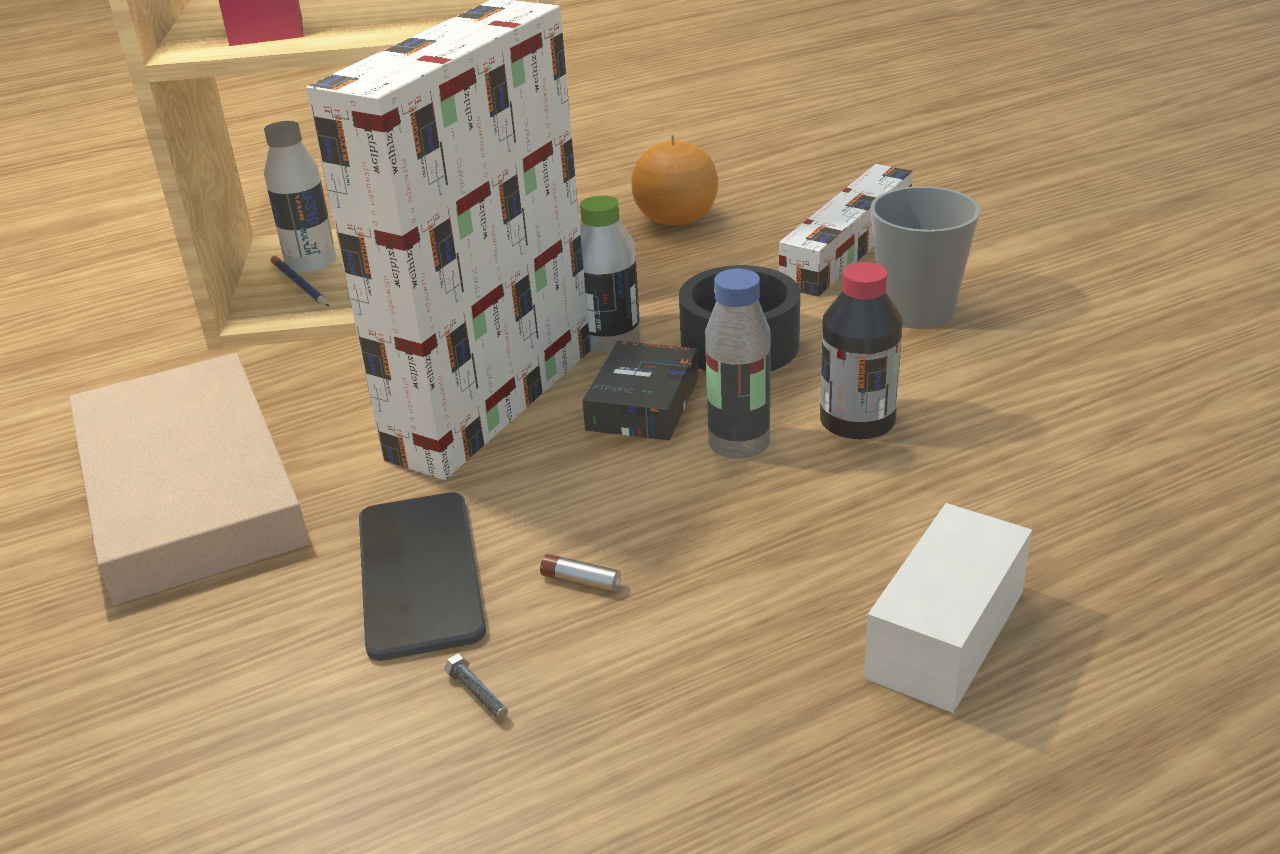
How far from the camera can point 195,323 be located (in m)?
1.11

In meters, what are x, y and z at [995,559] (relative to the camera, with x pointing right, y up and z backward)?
(0.202, -0.075, -0.720)

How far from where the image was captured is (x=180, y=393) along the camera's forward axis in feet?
3.10

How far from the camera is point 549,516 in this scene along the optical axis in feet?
2.81

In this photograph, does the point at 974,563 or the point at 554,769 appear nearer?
the point at 554,769

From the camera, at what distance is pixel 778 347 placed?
0.98 meters

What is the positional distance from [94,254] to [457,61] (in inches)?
24.19

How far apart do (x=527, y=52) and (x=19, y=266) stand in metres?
0.65

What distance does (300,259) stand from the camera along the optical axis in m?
1.15

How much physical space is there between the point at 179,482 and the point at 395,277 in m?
0.21

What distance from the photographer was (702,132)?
55.90 inches

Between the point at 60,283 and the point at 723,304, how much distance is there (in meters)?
0.70

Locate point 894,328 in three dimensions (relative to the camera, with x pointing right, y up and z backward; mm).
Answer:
(174, 68, -870)

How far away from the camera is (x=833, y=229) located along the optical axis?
1.09m

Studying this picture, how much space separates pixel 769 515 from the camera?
84.3 centimetres

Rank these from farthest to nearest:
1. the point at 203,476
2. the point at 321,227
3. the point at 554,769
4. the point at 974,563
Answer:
the point at 321,227 > the point at 203,476 > the point at 974,563 > the point at 554,769

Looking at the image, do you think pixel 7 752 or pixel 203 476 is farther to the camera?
pixel 203 476
